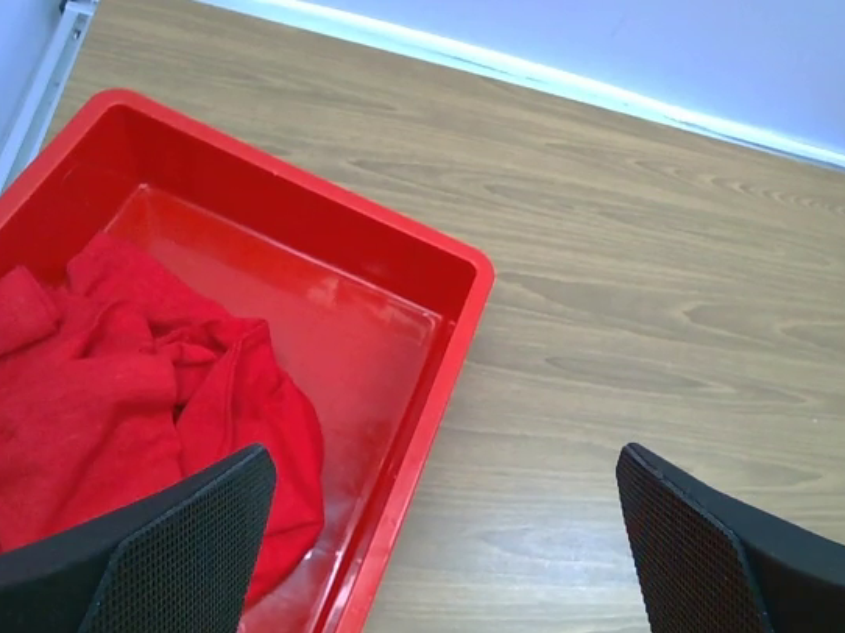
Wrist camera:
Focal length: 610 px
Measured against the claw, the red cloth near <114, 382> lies left.
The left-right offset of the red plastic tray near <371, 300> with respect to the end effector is 2.7 inches to the left.
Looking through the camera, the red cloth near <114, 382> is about 13.2 inches away.
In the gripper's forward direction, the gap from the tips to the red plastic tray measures 10.9 inches.
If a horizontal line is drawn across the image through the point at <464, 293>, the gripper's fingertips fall below it.
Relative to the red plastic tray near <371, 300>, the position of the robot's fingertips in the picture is lower.
